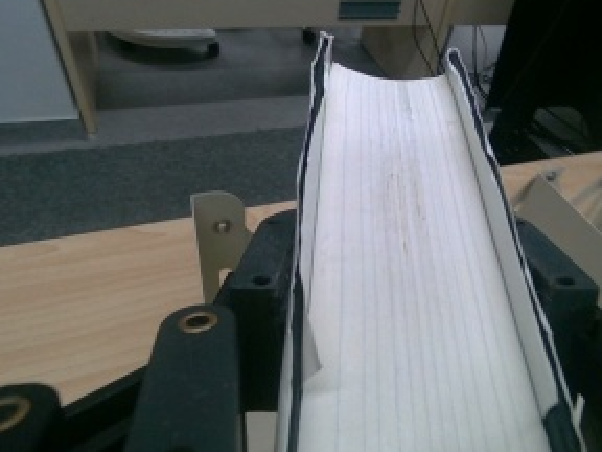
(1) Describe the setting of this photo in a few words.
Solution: An office with desks
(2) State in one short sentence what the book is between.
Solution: The book is between the black gripper fingers.
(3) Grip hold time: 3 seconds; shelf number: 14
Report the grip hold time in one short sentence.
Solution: The grip hold time is 3 seconds.
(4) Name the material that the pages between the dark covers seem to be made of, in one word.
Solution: Paper
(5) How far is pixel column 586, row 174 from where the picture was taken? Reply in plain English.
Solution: I'd estimate 53.1 cm.
